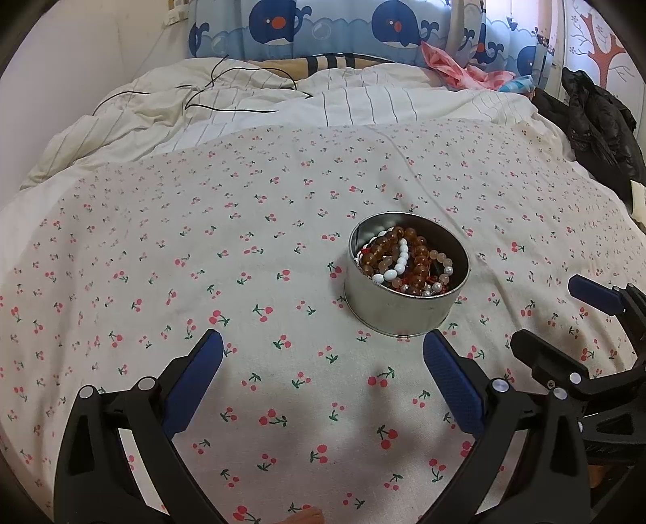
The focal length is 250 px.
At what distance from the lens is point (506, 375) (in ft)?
0.461

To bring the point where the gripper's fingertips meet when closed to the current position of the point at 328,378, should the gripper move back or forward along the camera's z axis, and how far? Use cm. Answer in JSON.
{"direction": "forward", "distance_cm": 2.2}

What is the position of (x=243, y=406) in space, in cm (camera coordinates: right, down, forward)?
(-5.3, 9.7, 14.3)

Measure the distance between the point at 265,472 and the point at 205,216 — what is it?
262 mm

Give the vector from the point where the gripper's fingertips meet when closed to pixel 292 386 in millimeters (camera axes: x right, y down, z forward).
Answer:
(-19, 47, 20)

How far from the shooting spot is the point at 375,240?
0.681ft

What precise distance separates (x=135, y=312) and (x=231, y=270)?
0.358 feet

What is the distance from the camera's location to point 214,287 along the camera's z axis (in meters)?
0.203

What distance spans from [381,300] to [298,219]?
0.144 metres

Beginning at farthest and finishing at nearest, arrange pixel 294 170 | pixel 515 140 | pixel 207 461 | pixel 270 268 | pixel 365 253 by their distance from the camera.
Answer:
pixel 515 140
pixel 294 170
pixel 270 268
pixel 365 253
pixel 207 461

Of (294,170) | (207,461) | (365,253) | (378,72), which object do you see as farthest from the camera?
(378,72)

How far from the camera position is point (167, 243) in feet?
0.774

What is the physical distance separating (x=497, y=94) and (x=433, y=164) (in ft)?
2.104

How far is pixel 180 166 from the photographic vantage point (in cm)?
37.5

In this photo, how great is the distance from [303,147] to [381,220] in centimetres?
23.9

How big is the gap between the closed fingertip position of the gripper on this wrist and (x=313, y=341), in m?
0.046

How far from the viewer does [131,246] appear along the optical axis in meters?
0.231

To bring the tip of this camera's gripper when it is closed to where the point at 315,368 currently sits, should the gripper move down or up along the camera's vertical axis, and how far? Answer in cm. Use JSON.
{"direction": "down", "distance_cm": 3.6}

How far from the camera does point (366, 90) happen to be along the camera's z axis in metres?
0.505

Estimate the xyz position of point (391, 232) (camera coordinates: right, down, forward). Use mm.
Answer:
(59, -26, 205)

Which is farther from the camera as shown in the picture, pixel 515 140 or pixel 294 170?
pixel 515 140

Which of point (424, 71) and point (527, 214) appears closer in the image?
point (527, 214)

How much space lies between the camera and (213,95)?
0.541 m

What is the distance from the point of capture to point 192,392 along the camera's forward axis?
78 millimetres

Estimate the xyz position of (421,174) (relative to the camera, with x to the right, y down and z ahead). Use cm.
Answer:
(14.0, -12.3, 31.3)

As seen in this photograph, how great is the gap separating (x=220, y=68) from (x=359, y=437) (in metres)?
0.999
